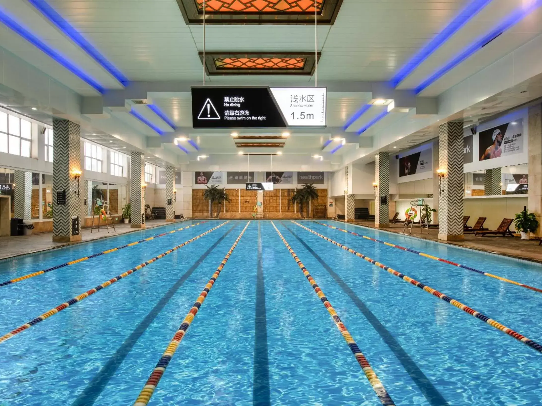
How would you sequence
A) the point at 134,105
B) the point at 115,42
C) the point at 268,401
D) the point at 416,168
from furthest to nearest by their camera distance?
the point at 416,168
the point at 134,105
the point at 115,42
the point at 268,401

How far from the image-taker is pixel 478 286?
17.8ft

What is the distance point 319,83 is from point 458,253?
5759mm

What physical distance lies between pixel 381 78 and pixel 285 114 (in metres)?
4.24

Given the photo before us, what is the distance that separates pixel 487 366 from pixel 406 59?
24.4 ft

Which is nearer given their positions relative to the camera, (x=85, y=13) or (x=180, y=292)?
(x=180, y=292)

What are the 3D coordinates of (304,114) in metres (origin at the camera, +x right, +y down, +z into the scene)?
(0.66, -1.73, 6.98)

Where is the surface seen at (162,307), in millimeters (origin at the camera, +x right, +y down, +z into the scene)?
(-1329, 1283, 4301)

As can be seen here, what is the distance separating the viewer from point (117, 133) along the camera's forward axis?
1317cm

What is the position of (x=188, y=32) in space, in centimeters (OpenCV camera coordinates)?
(-164, -336, 694)

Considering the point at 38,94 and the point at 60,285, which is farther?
the point at 38,94

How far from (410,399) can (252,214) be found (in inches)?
1050

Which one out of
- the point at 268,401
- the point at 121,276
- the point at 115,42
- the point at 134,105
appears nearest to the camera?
the point at 268,401

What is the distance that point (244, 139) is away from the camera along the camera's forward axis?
56.1ft

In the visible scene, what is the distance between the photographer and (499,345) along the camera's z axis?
3248 millimetres

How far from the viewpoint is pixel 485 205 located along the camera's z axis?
15397mm

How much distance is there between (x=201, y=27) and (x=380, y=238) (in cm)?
925

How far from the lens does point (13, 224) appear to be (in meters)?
12.9

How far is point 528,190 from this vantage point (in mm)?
11386

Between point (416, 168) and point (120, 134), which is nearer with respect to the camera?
point (120, 134)

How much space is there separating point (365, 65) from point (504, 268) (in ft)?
17.7

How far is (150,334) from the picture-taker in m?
3.45

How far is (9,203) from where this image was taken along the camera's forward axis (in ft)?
41.7
